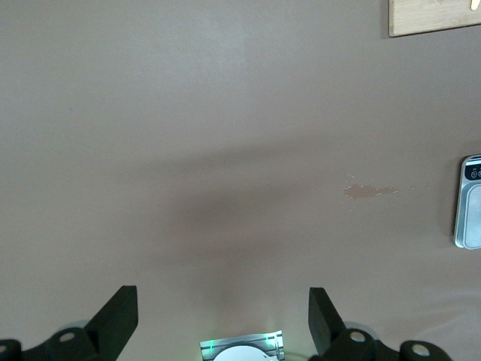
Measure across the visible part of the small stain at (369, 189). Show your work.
Actual span ≈ 10.4 cm
Opposite edges: (344, 192), (394, 187)
Apparent span = sqrt((394 - 344)^2 + (192 - 187)^2) = 50 px
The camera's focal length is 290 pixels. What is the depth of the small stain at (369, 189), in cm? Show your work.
Depth = focal length * actual span / apparent span = 290 * 10.4 / 50 = 60.3 cm
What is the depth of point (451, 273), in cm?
66.2
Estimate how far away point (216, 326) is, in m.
0.669
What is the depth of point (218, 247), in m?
0.606
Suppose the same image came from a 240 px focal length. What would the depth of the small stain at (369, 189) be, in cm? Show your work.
Depth = focal length * actual span / apparent span = 240 * 10.4 / 50 = 49.9 cm
